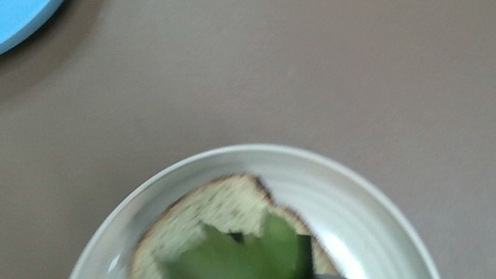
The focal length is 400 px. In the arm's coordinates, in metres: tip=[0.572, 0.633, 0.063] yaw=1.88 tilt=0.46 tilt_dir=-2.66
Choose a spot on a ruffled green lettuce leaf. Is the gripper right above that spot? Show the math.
Ruffled green lettuce leaf: pixel (240, 275)
Going straight down, the gripper lands at: (270, 260)
Error right in the picture ≈ -0.001 m
Error up in the picture ≈ -0.003 m
Picture right, in the arm's axes = (cos(yaw), sin(yaw)) = (cos(1.88), sin(1.88)) = (-0.304, 0.953)
Picture up, in the arm's axes = (-sin(yaw), cos(yaw)) = (-0.953, -0.304)
Move = error right × picture right + error up × picture up = -0.001 × (-0.304, 0.953) + (-0.003) × (-0.953, -0.304) = (0.003, 0.000) m
Goal = tip + move = (0.572, 0.633) + (0.003, 0.000) = (0.575, 0.633) m
Distance to move = √(0.003² + 0.000²) = 0.003 m
Lined up (within 0.02 m)? 0.003 < 0.02, so yes
